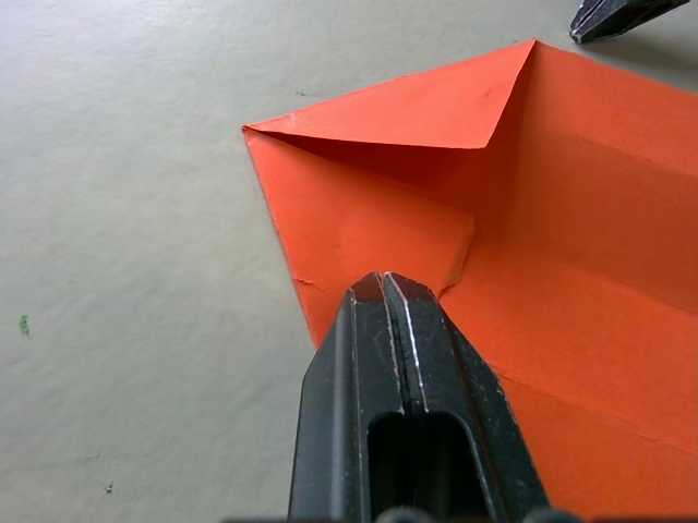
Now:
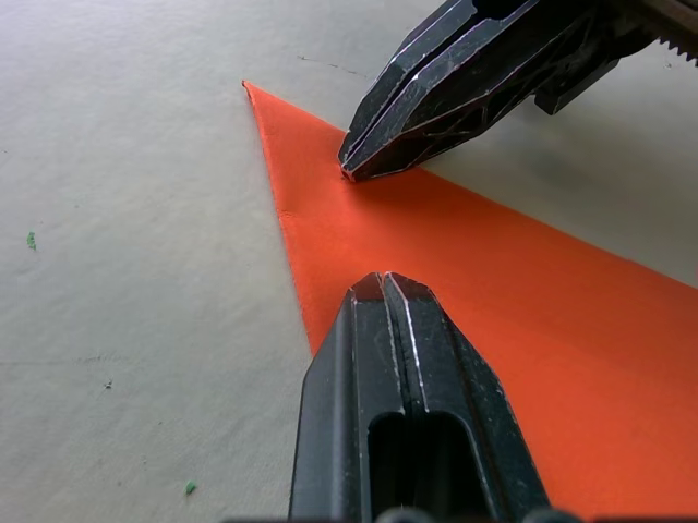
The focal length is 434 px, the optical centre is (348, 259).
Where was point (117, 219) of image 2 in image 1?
[113, 293]
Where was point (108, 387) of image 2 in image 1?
[109, 491]
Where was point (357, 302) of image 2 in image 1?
on the gripper
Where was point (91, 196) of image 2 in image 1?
[85, 269]
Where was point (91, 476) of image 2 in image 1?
out of view
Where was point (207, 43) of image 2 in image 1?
[202, 86]
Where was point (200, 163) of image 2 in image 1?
[198, 222]
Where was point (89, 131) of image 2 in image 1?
[82, 195]
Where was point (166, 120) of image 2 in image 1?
[161, 176]
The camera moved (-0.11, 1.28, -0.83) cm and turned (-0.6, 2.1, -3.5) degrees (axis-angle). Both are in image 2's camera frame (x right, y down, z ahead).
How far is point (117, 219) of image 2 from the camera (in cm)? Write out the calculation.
Same point in image 1: (113, 293)
Lens distortion: small
With the camera's turn undone = (113, 293) rotated by (0.6, -2.1, 3.5) degrees = (91, 274)
Disparity in y = 274 - 219 = 55 px
Pixels from centre = 274 - 259 = 15 px
Depth = (focal length × move down - pixels from centre × move ahead) / disparity = (434 × 1.28 - 15 × (-0.83)) / 55 = (555.52 - (-12.45)) / 55 = 567.97 / 55 = 10.3 cm
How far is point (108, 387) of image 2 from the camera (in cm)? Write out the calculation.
Same point in image 1: (109, 491)
Lens distortion: small
With the camera's turn undone = (109, 491) rotated by (0.6, -2.1, 3.5) degrees = (75, 474)
Disparity in y = 474 - 387 = 87 px
Pixels from centre = 474 - 259 = 215 px
Depth = (focal length × move down - pixels from centre × move ahead) / disparity = (434 × 1.28 - 215 × (-0.83)) / 87 = (555.52 - (-178.45)) / 87 = 733.97 / 87 = 8.4 cm
